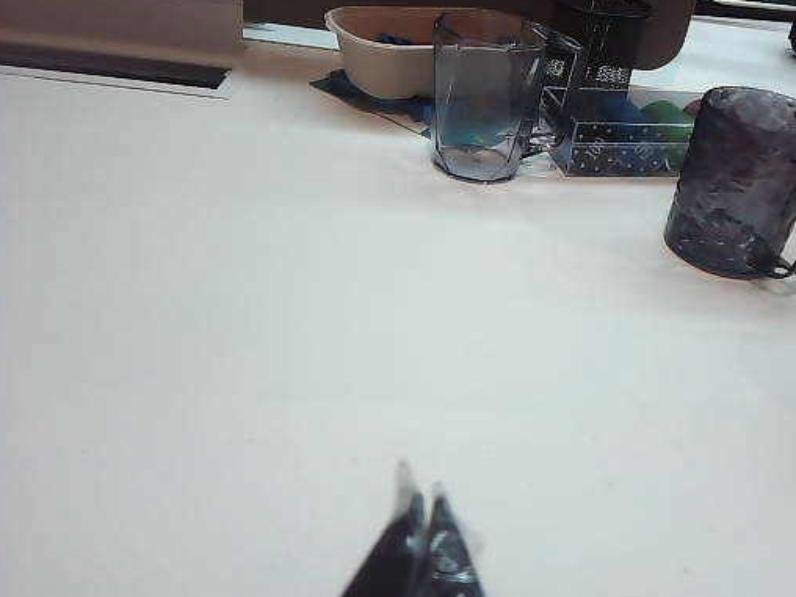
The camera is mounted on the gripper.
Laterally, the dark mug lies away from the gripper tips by 5.8 inches right.
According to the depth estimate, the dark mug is 15.8 inches from the camera.
